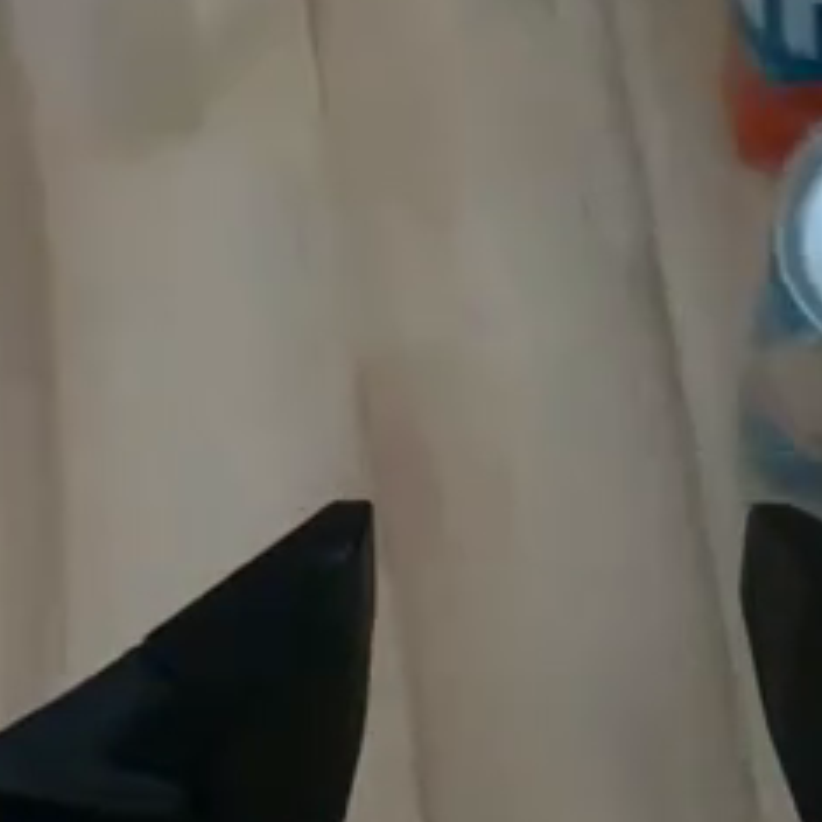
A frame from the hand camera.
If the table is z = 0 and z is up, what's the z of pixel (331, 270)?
around 0 mm
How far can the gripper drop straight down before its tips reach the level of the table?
around 250 mm
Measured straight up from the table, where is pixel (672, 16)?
around 46 mm
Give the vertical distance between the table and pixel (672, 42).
around 46 mm
